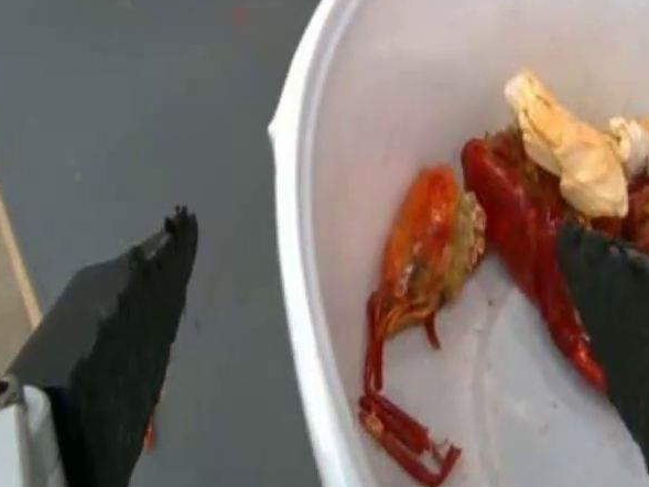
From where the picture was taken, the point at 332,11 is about 147 mm away.
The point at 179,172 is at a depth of 246 mm.
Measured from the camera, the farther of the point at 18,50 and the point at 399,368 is the point at 18,50.
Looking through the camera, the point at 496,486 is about 170 mm away.
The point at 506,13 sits 189 mm from the camera.
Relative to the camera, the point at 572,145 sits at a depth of 174 mm.
